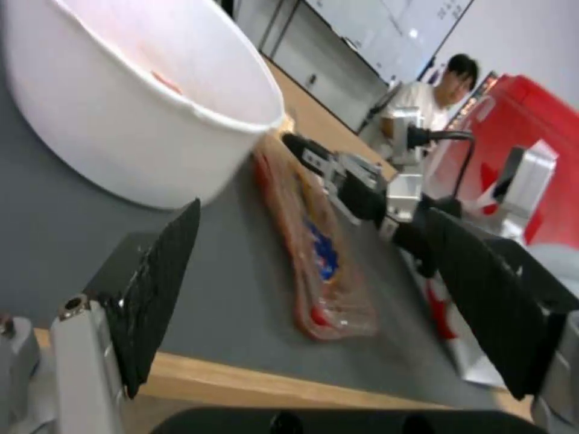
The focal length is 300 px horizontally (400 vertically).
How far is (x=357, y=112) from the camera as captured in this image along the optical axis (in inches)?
139.05

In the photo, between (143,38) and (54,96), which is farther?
(143,38)

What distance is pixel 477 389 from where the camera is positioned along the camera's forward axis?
0.45 m

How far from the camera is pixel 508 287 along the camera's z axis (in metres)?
0.08

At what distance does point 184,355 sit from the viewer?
194mm

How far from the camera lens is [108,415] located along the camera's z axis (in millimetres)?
54

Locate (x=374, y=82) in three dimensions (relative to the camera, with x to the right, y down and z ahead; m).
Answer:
(0.977, -1.157, 3.360)

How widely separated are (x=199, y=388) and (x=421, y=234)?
217mm

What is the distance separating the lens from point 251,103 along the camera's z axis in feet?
1.03

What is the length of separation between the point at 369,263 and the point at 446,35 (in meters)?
3.47

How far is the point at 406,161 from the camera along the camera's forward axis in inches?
11.06

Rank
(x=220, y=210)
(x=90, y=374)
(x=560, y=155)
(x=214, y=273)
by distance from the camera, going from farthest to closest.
(x=560, y=155), (x=220, y=210), (x=214, y=273), (x=90, y=374)

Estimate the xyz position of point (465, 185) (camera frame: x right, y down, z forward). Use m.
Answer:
(0.263, -0.035, 0.434)

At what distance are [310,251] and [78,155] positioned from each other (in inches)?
8.03

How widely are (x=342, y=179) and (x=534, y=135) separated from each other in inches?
10.50

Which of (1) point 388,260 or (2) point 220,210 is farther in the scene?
(1) point 388,260

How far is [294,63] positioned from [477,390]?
2.99 meters

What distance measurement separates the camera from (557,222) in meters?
0.36

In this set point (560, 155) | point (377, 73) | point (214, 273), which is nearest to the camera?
point (214, 273)

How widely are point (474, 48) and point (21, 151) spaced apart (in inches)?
159.12

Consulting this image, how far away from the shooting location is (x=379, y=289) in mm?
425

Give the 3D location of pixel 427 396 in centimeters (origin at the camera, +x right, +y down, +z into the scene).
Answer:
(17.0, 16.5, 35.5)

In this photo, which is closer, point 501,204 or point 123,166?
point 123,166
